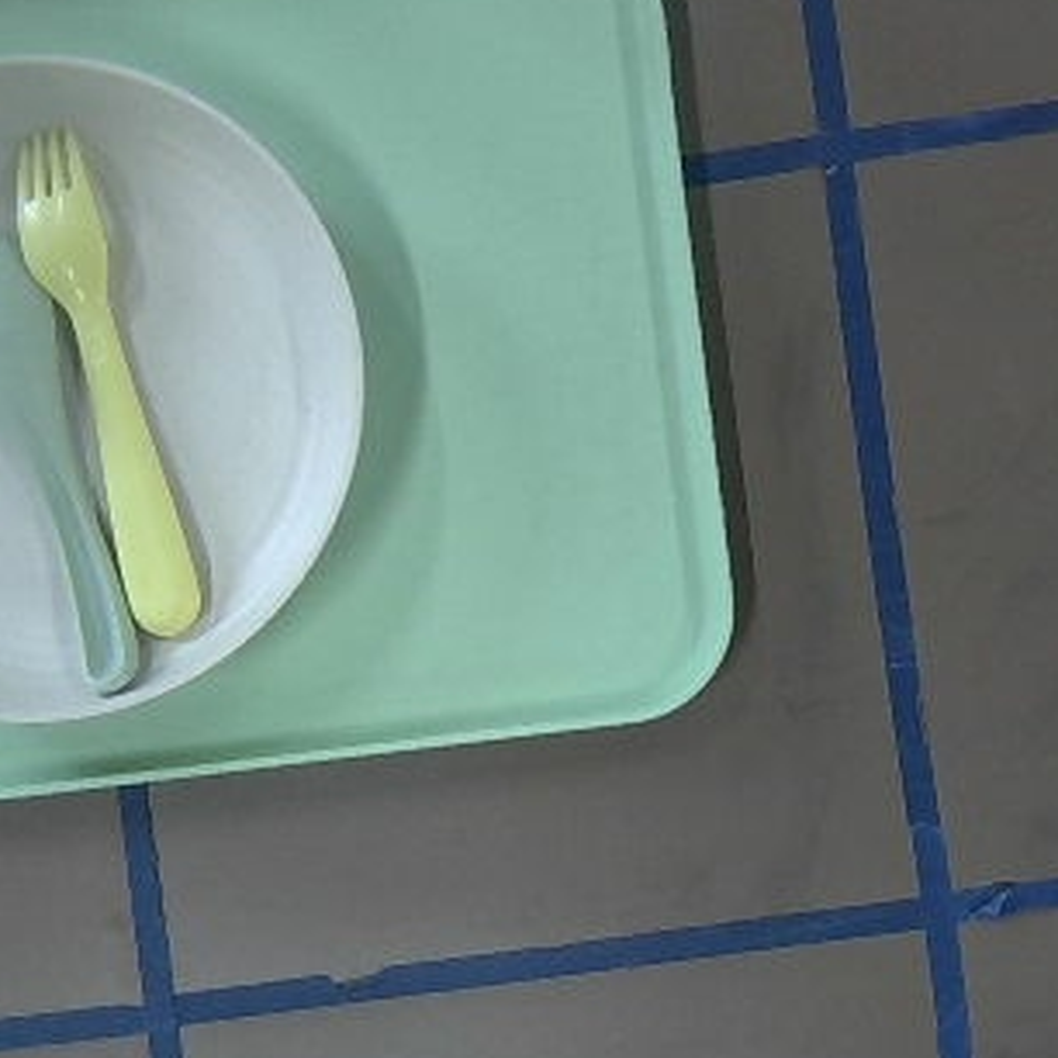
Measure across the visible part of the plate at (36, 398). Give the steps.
Physical span ≈ 20.1 cm
Edge pixels: (36, 60), (36, 720)
Span in pixels = 720 − 60 = 660 px
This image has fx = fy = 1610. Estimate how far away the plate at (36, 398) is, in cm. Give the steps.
Distance from the camera = focal length × physical span ÷ span in pixels = 1610 × 20.1 ÷ 660 = 49.0 cm
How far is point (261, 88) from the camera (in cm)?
50.4
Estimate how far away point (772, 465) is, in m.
0.499
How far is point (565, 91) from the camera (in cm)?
50.0
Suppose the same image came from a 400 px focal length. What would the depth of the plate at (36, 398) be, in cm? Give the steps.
Distance from the camera = focal length × physical span ÷ span in pixels = 400 × 20.1 ÷ 660 = 12.2 cm
